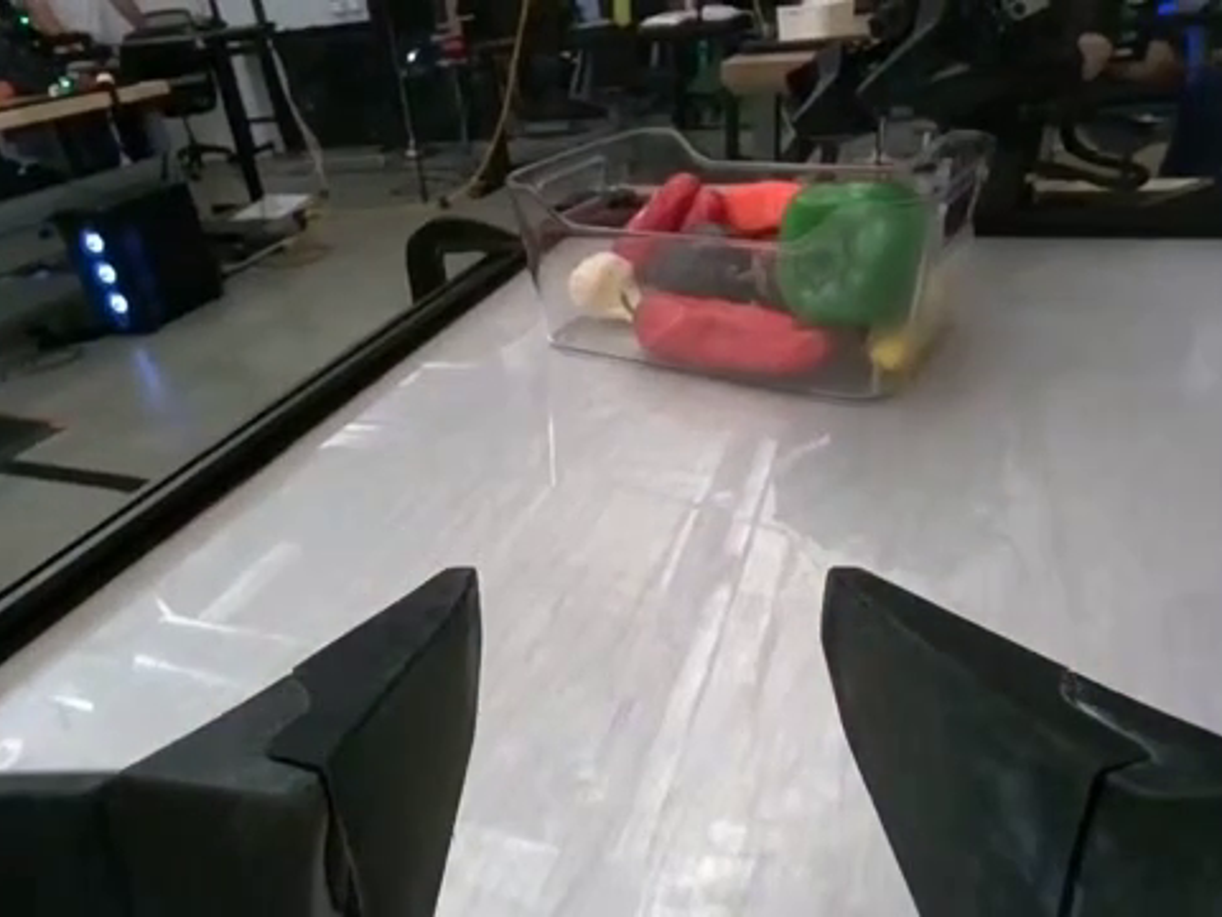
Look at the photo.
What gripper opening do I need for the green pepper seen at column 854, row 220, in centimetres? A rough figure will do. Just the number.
7
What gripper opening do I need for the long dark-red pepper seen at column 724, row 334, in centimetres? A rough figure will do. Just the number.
4
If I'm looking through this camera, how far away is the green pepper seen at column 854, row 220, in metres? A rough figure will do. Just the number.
0.40
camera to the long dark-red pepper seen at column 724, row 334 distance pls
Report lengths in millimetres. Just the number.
468
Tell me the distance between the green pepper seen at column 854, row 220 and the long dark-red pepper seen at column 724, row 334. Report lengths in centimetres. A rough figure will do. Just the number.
10
